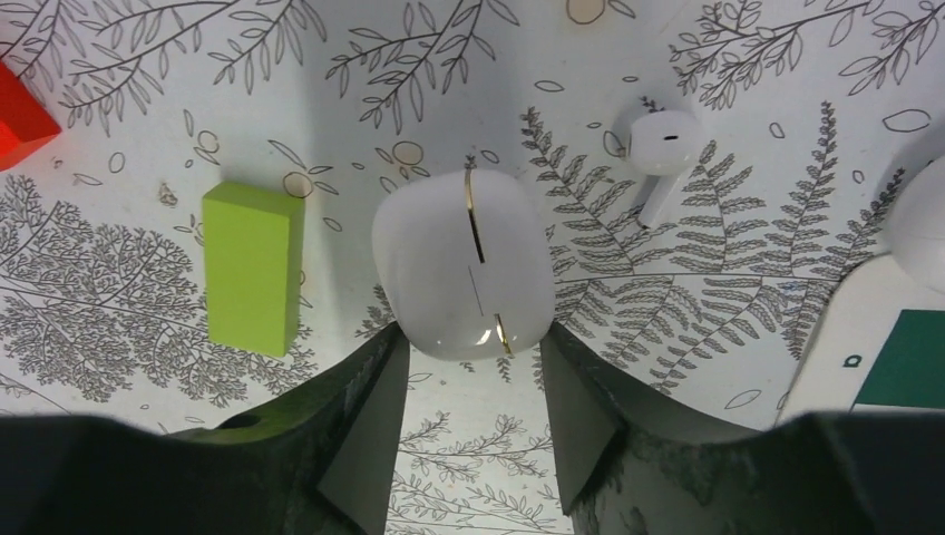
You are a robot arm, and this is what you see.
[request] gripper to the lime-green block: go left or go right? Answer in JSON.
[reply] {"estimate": "left"}
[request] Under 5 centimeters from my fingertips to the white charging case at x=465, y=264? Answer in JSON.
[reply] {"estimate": true}
